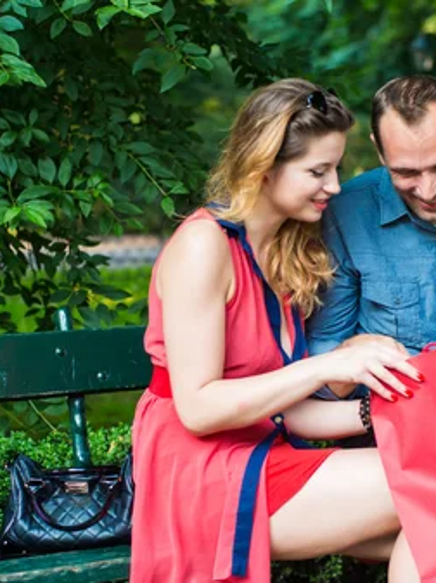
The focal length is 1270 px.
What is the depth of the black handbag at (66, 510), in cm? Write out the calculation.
Endpoints: (7, 502), (132, 502)
Real size ≈ 31.2 cm
Size in pixels = 132 - 7 = 125 px
Distance from the camera = focal length · real size / size in pixels = 1270 · 31.2 / 125 = 317.0 cm
